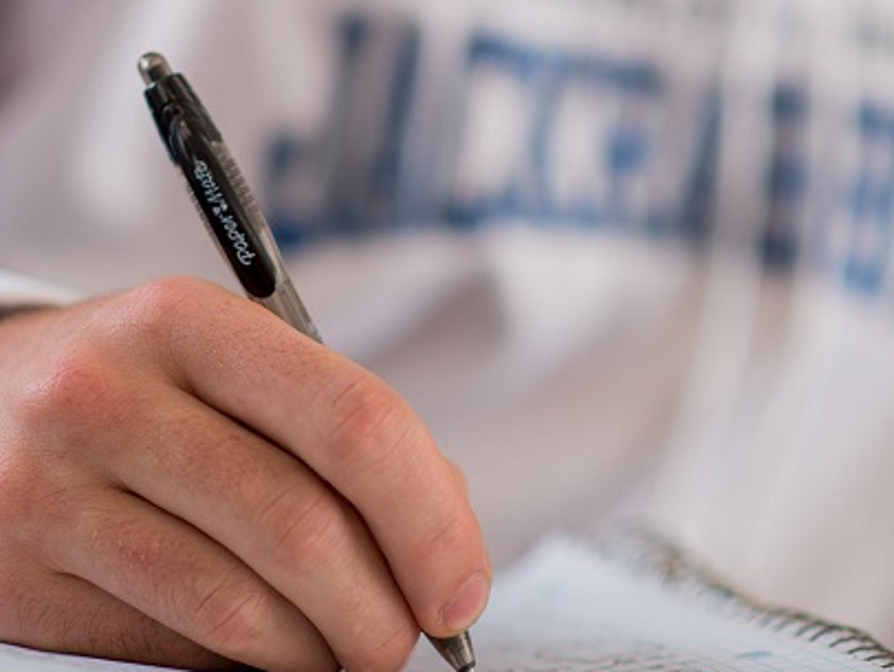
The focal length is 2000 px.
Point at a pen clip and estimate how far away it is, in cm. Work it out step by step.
Pixel: (219, 197)
Edge pixels: (172, 102), (269, 296)
Size in the image = √((269 − 172)² + (296 − 102)²) = 217 px
Actual size ≈ 4.2 cm
Depth = focal length × actual size ÷ size in the image = 2000 × 4.2 ÷ 217 = 38.7 cm
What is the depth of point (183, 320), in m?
0.38
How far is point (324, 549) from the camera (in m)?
0.37
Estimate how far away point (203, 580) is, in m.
0.37
